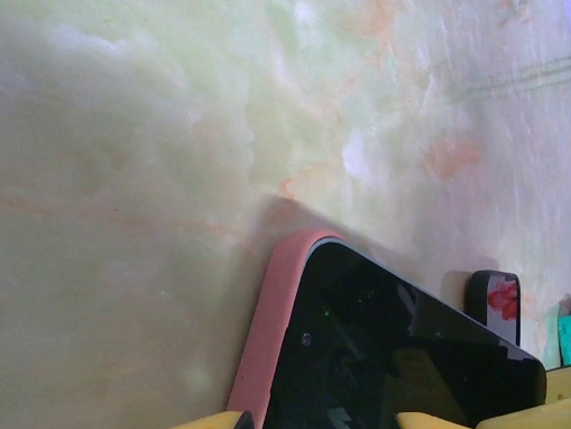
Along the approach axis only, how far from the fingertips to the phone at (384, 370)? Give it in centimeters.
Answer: Estimated 3.2 cm.
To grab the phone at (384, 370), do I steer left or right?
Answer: I'm going with right.
